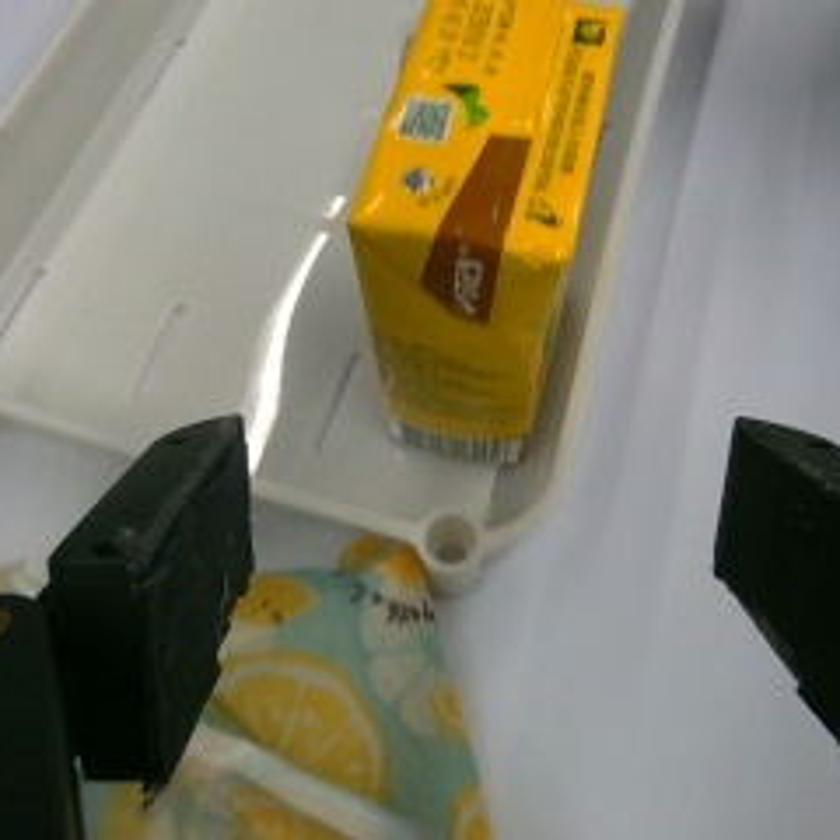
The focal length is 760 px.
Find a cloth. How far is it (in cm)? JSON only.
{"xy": [330, 747], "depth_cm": 16.8}
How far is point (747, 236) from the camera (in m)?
0.255
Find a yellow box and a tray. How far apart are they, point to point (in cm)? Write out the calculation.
Yellow box: at (467, 204), depth ≈ 13.3 cm
Tray: at (113, 302), depth ≈ 25.8 cm
Gap in the image plane ≈ 11.2 cm
Depth gap = 25.8 - 13.3 = 12.5 cm
Straight-line distance = √(gap in the image plane² + depth gap²) = √(11.2² + 12.5²) = 16.8 cm
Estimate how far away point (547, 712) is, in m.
0.200
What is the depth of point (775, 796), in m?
0.189
